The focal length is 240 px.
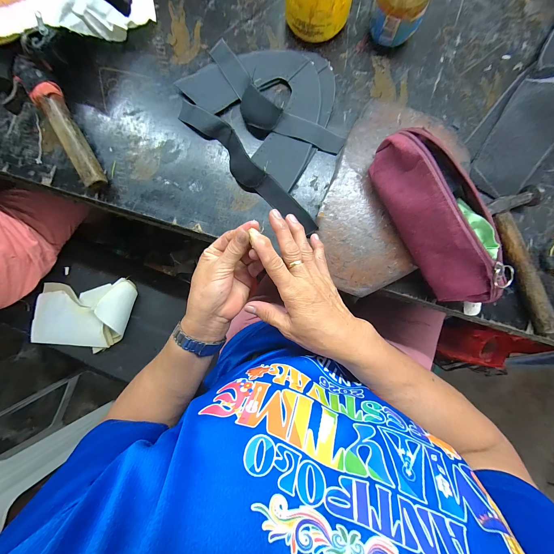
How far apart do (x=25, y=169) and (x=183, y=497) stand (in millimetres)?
508

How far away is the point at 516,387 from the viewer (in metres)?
0.955

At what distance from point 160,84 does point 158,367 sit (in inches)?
16.64

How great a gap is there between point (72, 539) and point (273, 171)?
14.84 inches

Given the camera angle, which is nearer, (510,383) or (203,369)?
(203,369)

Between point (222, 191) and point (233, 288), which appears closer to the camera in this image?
point (233, 288)

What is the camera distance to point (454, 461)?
199 mm

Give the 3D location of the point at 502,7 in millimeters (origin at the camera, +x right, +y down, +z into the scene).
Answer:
(337, -402, 352)

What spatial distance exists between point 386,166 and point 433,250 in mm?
117

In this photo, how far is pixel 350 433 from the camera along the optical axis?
202 millimetres

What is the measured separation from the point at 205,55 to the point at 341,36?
21.1 centimetres

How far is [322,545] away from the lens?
0.443 feet

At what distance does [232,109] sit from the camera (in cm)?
35.8

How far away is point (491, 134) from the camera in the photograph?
1.096 ft

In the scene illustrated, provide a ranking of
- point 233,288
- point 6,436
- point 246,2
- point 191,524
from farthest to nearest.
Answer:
point 6,436, point 246,2, point 233,288, point 191,524

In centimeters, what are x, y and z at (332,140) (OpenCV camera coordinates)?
(8.2, -20.2, 35.1)

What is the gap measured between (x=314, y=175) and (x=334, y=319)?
0.222m

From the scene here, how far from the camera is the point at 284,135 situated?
0.351 m

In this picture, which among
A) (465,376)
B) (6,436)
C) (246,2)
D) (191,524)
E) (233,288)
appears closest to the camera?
(191,524)

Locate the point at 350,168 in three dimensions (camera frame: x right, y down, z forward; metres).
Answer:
(0.103, -0.152, 0.332)

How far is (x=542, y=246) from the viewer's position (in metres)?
0.328

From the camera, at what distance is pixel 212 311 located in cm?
26.5

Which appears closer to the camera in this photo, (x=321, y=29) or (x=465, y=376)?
(x=321, y=29)
